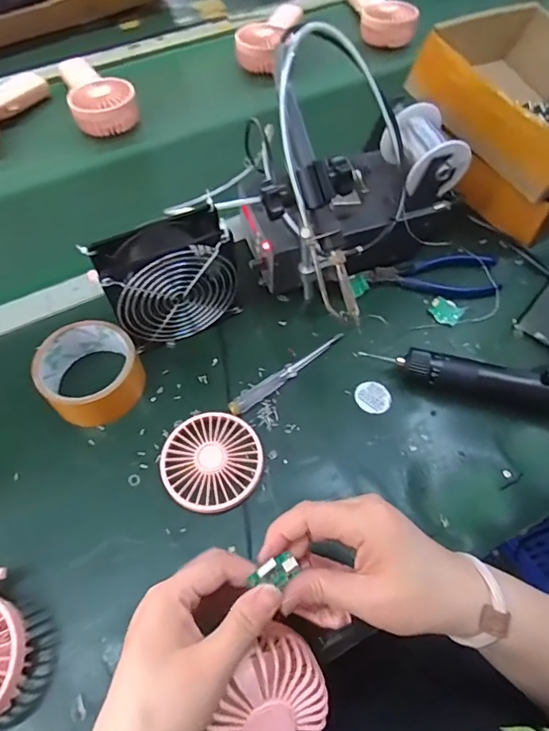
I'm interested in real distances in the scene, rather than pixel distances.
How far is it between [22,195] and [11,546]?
490mm

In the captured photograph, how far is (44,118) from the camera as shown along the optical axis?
2.287 ft

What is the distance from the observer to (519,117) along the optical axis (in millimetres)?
458

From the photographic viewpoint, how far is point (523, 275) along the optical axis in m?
0.548

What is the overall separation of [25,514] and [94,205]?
0.472 m

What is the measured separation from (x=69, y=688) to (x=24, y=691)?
3.0 centimetres

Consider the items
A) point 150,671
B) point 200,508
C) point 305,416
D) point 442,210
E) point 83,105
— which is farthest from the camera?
point 83,105

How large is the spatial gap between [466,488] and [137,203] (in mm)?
595

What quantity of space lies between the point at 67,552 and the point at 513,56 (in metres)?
0.746

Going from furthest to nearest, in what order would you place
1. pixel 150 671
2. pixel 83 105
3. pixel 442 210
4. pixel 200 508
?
pixel 83 105 > pixel 442 210 > pixel 200 508 > pixel 150 671

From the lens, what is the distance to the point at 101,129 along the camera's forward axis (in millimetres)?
658

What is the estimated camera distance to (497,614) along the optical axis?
0.958 feet

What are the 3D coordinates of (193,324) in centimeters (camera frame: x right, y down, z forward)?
(-7.9, -4.0, 47.7)

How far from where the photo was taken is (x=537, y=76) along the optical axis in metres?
0.597

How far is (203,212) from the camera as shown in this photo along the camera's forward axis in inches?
17.12

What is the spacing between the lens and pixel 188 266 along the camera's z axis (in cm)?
44.0

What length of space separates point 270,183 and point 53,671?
420mm

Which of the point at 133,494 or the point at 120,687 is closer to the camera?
the point at 120,687

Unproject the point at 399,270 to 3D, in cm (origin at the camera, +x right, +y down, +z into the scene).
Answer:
(13.9, -10.6, 54.2)

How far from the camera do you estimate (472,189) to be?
1.825 feet

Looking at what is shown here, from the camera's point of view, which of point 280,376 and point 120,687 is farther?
point 280,376

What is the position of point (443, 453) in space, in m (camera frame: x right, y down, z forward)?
(0.155, 0.081, 0.443)

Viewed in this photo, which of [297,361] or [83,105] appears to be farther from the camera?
[83,105]
